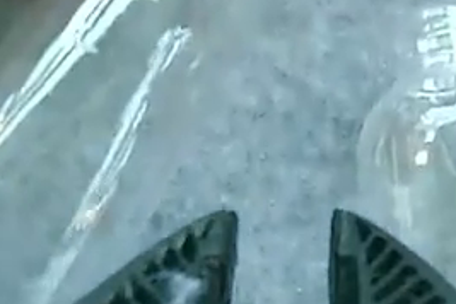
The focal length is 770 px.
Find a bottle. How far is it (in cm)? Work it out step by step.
Location: (64, 139)
Edges: (8, 33), (180, 157)
Size in pixels = sqrt((180 - 8)^2 + (157 - 33)^2) = 212 px
Actual size: about 4.9 cm
Depth = focal length * actual size / size in pixels = 770 * 4.9 / 212 = 17.8 cm
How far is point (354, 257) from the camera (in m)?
0.11
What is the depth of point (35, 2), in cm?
18.2
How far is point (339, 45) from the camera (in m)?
0.19
